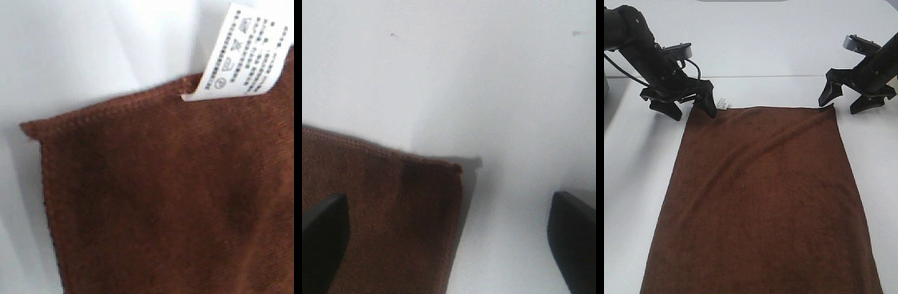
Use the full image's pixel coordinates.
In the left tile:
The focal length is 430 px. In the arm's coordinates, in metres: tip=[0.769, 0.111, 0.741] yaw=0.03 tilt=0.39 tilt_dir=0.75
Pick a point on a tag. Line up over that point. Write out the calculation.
Tag: at (245, 53)
Where the gripper would land: (127, 264)
Error right in the image ≈ 0.032 m
Error up in the image ≈ 0.065 m
Image right, in the arm's axes = (cos(yaw), sin(yaw)) = (cos(0.03), sin(0.03)) = (1.000, 0.030)
Image up, in the arm's axes = (-sin(yaw), cos(yaw)) = (-0.030, 1.000)
Move = error right × image right + error up × image up = 0.032 × (1.000, 0.030) + 0.065 × (-0.030, 1.000) = (0.030, 0.066) m
Goal = tip + move = (0.769, 0.111) + (0.030, 0.066) = (0.799, 0.177) m
Length of the move = √(0.030² + 0.066²) = 0.072 m
Lined up before the move (within 0.02 m)? 0.072 ≥ 0.02, so no
